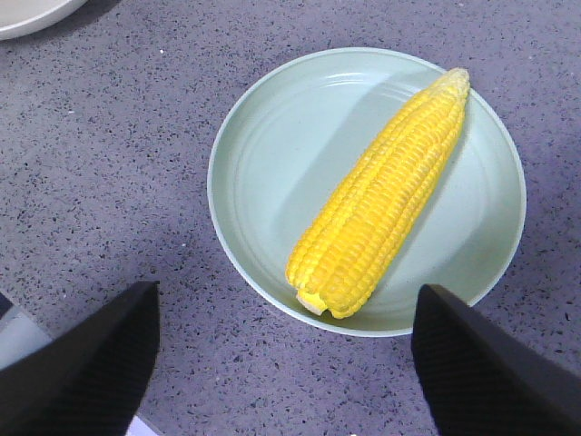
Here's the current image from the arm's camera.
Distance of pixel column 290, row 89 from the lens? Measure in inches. About 12.5 inches
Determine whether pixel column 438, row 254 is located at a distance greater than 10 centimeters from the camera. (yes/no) Yes
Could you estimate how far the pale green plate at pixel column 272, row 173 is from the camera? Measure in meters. About 0.305 meters
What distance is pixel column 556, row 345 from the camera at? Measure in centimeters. About 27.0 centimeters
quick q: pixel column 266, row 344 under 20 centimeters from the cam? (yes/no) No
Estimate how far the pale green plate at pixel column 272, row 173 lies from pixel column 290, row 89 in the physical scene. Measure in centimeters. About 6.3 centimeters
